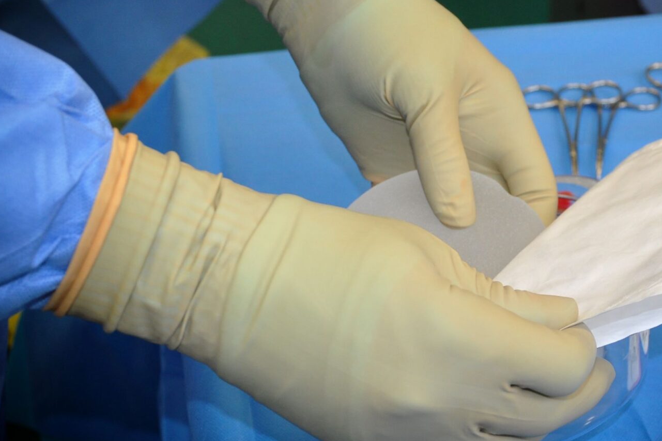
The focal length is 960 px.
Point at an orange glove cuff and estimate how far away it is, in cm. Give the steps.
Location: (96, 222)
Edges: (59, 315), (133, 134)
Apparent size = √((133 − 59)² + (315 − 134)²) = 196 px
Physical size ≈ 7.9 cm
Depth = focal length × physical size / apparent size = 960 × 7.9 / 196 = 38.7 cm
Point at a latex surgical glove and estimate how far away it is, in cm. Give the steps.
Location: (330, 316)
Edges: (88, 225), (584, 412)
Apparent size = √((584 − 88)² + (412 − 225)²) = 530 px
Physical size ≈ 22.0 cm
Depth = focal length × physical size / apparent size = 960 × 22.0 / 530 = 39.8 cm
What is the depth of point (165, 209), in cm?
39.7
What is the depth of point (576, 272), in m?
0.437
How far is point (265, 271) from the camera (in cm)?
40.1
